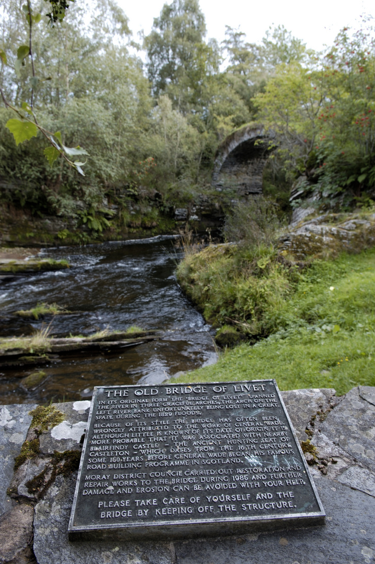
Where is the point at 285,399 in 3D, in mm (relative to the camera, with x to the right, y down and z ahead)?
(796, 957, 2574)

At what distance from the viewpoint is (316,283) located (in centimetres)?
542

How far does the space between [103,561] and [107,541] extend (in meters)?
0.09

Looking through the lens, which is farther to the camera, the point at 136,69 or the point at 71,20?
the point at 136,69

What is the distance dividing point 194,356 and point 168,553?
324cm

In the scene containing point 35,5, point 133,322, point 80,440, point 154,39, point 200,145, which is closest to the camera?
point 80,440

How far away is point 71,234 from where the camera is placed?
1402cm

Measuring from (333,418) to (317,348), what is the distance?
141 cm

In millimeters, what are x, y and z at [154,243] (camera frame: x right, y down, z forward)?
(-1605, -1857, 15320)

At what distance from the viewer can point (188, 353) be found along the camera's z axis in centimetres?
499

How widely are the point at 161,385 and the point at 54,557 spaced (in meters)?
1.10

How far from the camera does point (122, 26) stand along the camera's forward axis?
60.0 ft

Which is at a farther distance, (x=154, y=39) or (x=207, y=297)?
(x=154, y=39)

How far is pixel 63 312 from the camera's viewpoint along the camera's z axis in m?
6.46

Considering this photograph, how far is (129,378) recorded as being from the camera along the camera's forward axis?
426 cm

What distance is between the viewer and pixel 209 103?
85.0 ft

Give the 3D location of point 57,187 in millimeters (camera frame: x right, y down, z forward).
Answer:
(-5680, -4126, 13859)

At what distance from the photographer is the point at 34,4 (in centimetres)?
1294

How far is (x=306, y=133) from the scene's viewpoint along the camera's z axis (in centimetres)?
1075

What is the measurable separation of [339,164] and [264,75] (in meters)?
24.7

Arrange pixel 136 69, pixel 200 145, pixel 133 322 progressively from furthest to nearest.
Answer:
pixel 200 145
pixel 136 69
pixel 133 322

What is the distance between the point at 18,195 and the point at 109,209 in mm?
4300

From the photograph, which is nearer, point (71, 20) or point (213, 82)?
point (71, 20)
